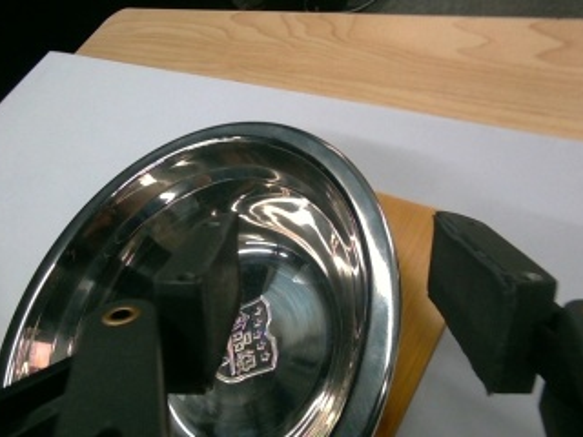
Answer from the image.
Prompt: In this picture, how far from the camera is the point at (179, 62)? I need it in metres.
Response: approximately 0.338 meters

Prompt: How far do you reckon the point at (117, 91) is from the point at (117, 124)? I need it in metres.
Response: approximately 0.043 meters

Prompt: What's the depth of the point at (28, 88) in this frame? I need it in metres.
Response: approximately 0.400 meters

Prompt: Where along the depth axis is the point at (117, 124), counting from the camera? I need it in metres.
Response: approximately 0.286 meters

